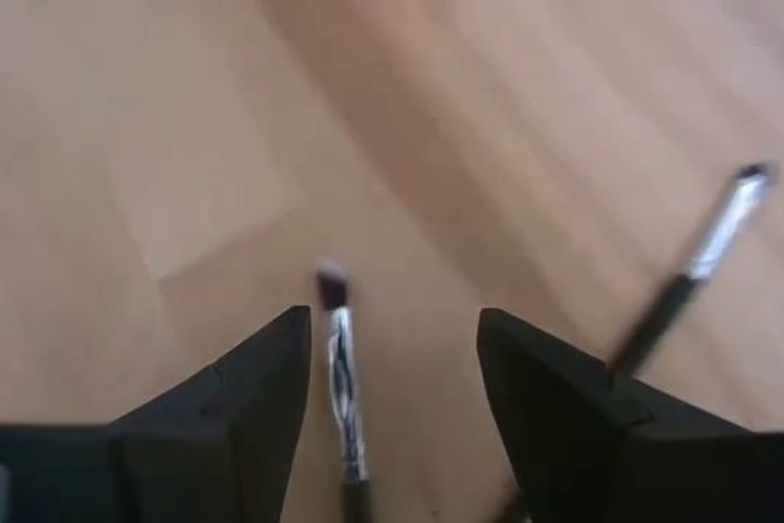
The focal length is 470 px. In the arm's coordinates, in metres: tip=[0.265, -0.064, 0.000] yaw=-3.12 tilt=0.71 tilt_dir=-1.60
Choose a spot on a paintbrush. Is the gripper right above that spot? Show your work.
Paintbrush: pixel (343, 376)
Going straight down, the gripper lands at: (396, 352)
Gap right in the image ≈ -0.013 m
Gap up in the image ≈ -0.007 m
Image right, in the arm's axes = (cos(yaw), sin(yaw)) = (cos(-3.12), sin(-3.12)) = (-1.000, -0.022)
Image up, in the arm's axes = (-sin(yaw), cos(yaw)) = (0.022, -1.000)
Move = gap right × image right + gap up × image up = -0.013 × (-1.000, -0.022) + (-0.007) × (0.022, -1.000) = (0.013, 0.007) m
Target = tip + move = (0.265, -0.064) + (0.013, 0.007) = (0.278, -0.057) m
Distance to move = √(0.013² + 0.007²) = 0.015 m
Lined up (within 0.02 m)? 0.015 < 0.02, so yes
